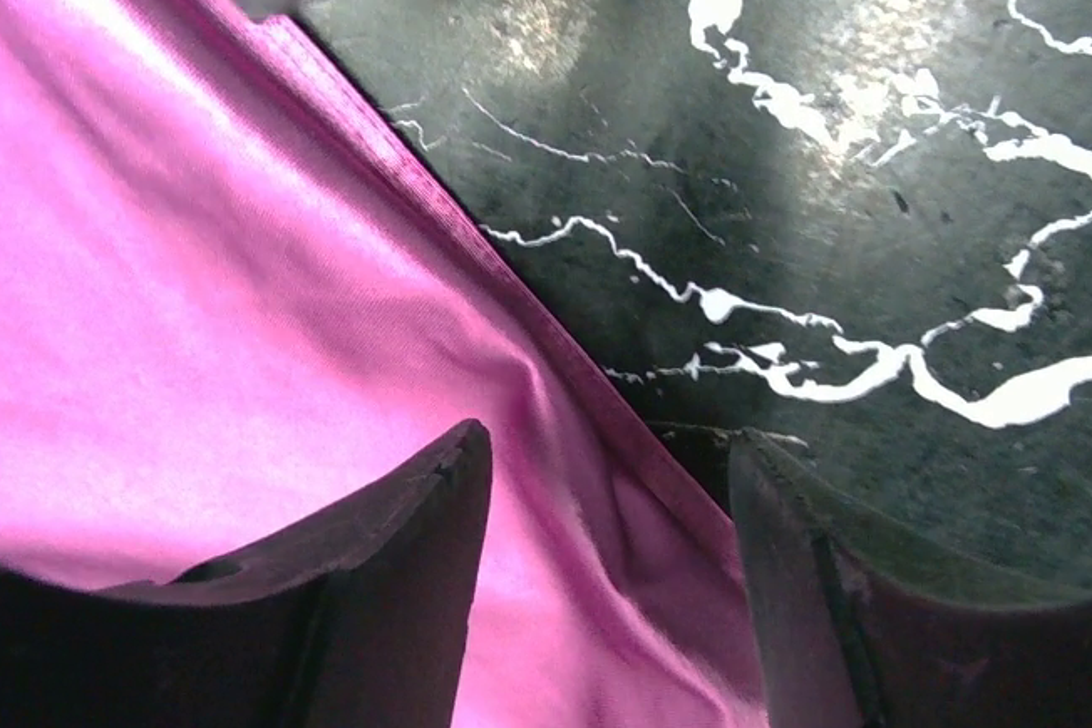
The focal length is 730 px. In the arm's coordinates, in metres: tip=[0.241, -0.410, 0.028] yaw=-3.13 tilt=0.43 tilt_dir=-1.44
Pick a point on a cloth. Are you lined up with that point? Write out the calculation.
Cloth: pixel (225, 307)
Going straight down, the gripper lands at: (610, 407)
Offset right in the picture ≈ -0.081 m
Offset up in the picture ≈ 0.023 m
Picture right, in the arm's axes = (cos(yaw), sin(yaw)) = (cos(-3.13), sin(-3.13)) = (-1.000, -0.012)
Picture up, in the arm's axes = (-sin(yaw), cos(yaw)) = (0.012, -1.000)
Move = offset right · picture right + offset up · picture up = -0.081 · (-1.000, -0.012) + 0.023 · (0.012, -1.000) = (0.081, -0.022) m
Goal = tip + move = (0.241, -0.410) + (0.081, -0.022) = (0.322, -0.432) m
Length of the move = √(0.081² + (-0.022)²) = 0.084 m
Lined up (within 0.02 m)? 0.084 ≥ 0.02, so no
